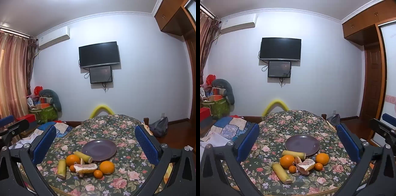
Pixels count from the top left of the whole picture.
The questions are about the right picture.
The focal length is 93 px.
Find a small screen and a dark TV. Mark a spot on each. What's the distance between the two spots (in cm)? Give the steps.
Small screen: pixel (279, 69), depth: about 152.0 cm
Dark TV: pixel (280, 49), depth: about 146.2 cm
Difference across the image: about 36.5 cm
Depth difference = 152.0 - 146.2 = 5.8 cm
Straight-line distance = sqrt(difference across the image^2 + depth difference^2) = sqrt(36.5^2 + 5.8^2) = 37.0 cm
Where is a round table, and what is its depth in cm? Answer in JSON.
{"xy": [283, 129], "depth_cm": 66.9}
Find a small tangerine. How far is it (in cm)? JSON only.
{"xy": [292, 169], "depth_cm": 28.6}
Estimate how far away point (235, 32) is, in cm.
123.6
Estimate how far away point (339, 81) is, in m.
1.873
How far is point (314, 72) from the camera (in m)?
1.734
